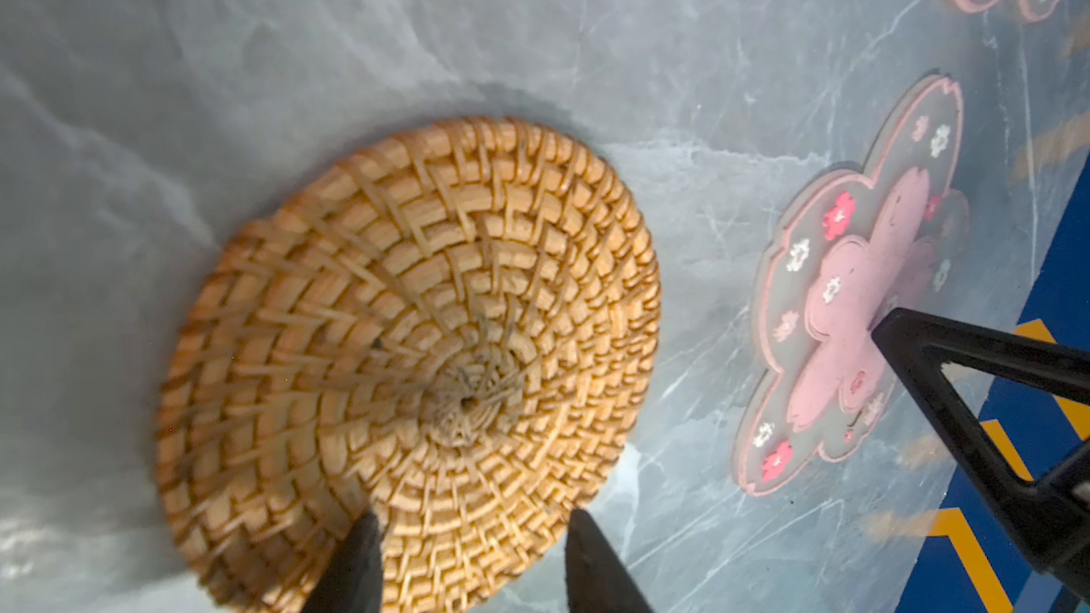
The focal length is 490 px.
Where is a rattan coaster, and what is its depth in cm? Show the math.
Pixel: (420, 338)
Edge pixels: (175, 540), (643, 226)
Size in the image = sqrt((643 - 175)^2 + (540 - 226)^2) = 564 px
True size ≈ 10.4 cm
Depth = focal length * true size / size in the image = 490 * 10.4 / 564 = 9.0 cm
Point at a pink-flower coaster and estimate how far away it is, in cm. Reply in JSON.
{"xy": [870, 237], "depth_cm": 18.1}
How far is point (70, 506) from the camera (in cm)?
7.4
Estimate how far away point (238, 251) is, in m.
0.07
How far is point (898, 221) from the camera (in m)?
0.19
